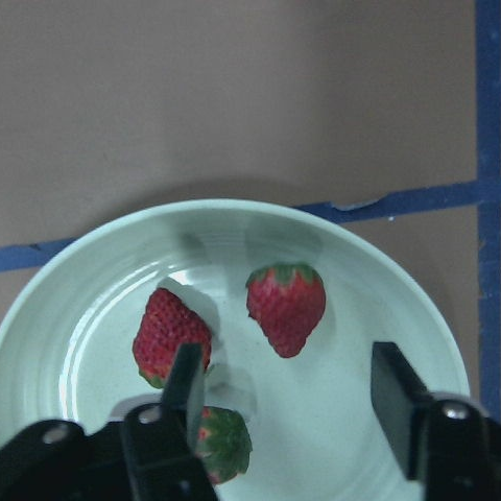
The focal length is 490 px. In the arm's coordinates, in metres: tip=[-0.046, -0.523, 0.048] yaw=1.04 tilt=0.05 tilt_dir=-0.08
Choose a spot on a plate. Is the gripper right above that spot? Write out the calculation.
Plate: at (61, 360)
Spot straight below the gripper: (283, 328)
Error right in the image ≈ -0.092 m
Error up in the image ≈ -0.018 m
Image right, in the arm's axes = (cos(yaw), sin(yaw)) = (cos(1.04), sin(1.04)) = (0.506, 0.862)
Image up, in the arm's axes = (-sin(yaw), cos(yaw)) = (-0.862, 0.506)
Move = error right × image right + error up × image up = -0.092 × (0.506, 0.862) + (-0.018) × (-0.862, 0.506) = (-0.031, -0.088) m
New position = tip + move = (-0.046, -0.523) + (-0.031, -0.088) = (-0.077, -0.611) m
Distance to move = √((-0.031)² + (-0.088)²) = 0.093 m
Lined up (within 0.02 m)? 0.093 ≥ 0.02, so no
